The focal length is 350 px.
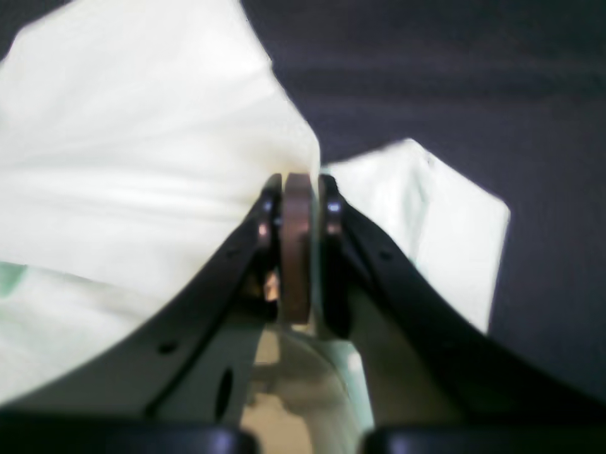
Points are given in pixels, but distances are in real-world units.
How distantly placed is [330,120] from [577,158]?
11.4 centimetres

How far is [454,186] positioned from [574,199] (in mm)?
55

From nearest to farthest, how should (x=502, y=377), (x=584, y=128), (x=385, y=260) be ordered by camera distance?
(x=502, y=377) < (x=385, y=260) < (x=584, y=128)

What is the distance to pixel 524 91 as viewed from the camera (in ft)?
0.508

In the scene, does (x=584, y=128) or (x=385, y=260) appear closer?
(x=385, y=260)

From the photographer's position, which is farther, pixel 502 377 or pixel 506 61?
pixel 506 61

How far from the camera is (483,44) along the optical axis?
0.155 metres

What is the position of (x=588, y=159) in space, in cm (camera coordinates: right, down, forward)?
(12.9, -3.0, 15.2)

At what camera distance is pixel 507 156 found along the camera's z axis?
0.521ft

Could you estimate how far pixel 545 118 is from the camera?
154 mm

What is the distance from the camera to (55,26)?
188mm

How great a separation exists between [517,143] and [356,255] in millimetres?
120

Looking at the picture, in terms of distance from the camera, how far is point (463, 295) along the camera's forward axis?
157 mm

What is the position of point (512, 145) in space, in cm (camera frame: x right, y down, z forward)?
(9.7, -3.8, 15.8)

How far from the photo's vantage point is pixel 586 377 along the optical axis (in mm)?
163

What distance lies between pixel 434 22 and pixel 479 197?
8.3cm

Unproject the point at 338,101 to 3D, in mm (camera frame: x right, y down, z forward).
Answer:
(17, -61, 169)

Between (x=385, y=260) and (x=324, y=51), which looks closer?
(x=385, y=260)

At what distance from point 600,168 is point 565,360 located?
0.092m

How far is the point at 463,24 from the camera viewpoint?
0.511ft

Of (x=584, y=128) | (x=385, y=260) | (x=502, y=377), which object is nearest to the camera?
(x=502, y=377)

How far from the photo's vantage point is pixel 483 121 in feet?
0.522
